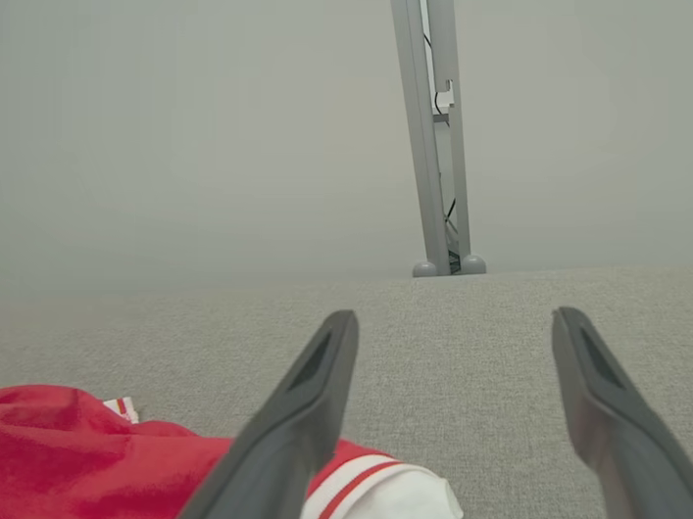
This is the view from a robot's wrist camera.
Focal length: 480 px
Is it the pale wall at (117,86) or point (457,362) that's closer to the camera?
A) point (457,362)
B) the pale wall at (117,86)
A)
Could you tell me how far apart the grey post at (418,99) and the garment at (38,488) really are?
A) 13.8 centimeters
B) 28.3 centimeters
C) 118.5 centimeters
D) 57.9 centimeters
D)
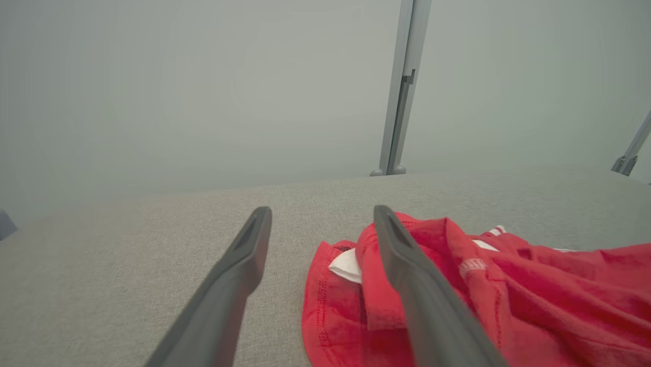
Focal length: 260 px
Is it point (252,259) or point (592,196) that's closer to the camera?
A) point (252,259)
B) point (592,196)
A)
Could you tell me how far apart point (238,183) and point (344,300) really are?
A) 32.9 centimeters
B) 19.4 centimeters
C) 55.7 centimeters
C)
